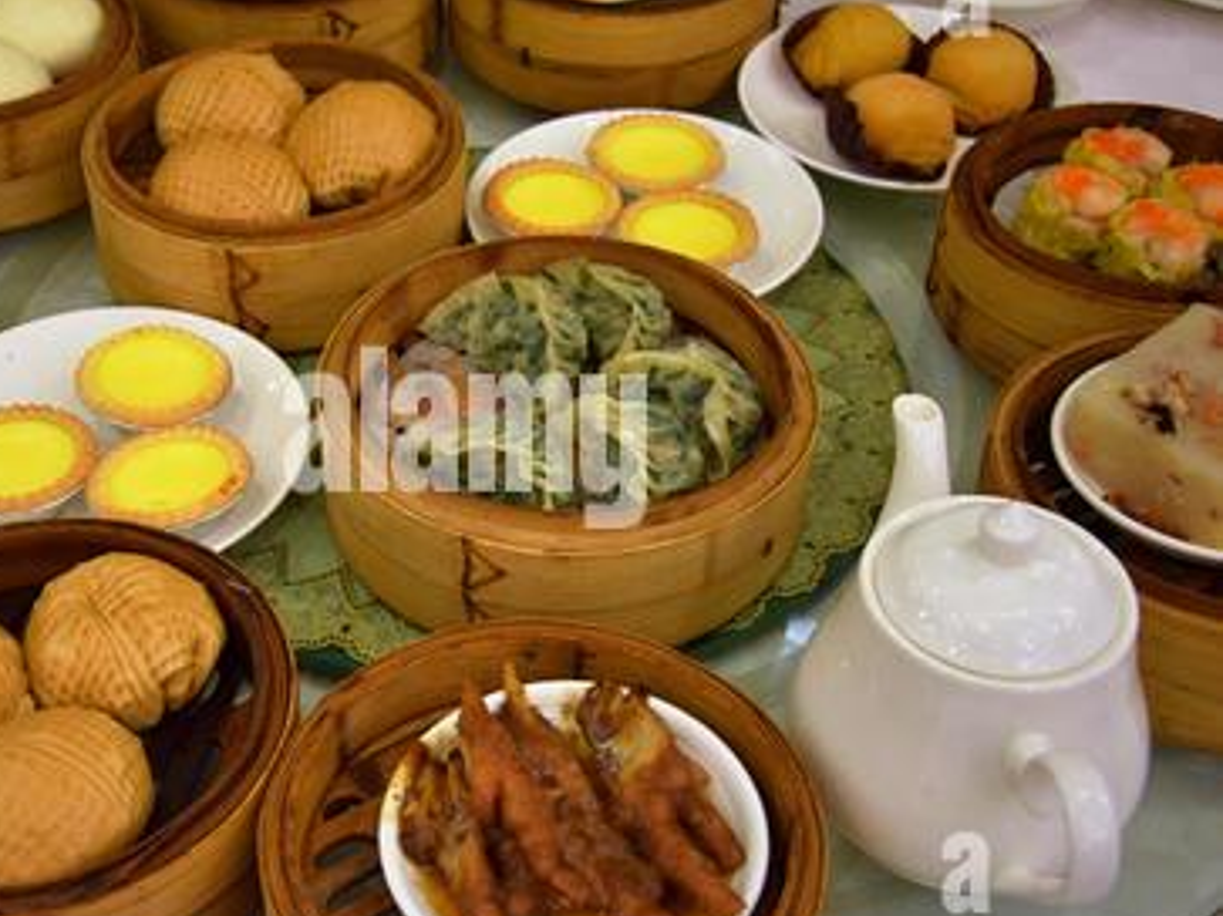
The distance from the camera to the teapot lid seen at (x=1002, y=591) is 29.7 inches.
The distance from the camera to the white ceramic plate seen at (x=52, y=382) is 39.8 inches.
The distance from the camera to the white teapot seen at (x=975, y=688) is 29.3 inches.
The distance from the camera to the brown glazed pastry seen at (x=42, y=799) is 30.1 inches.
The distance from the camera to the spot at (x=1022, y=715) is 29.4 inches.
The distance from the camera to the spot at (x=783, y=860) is 30.3 inches.
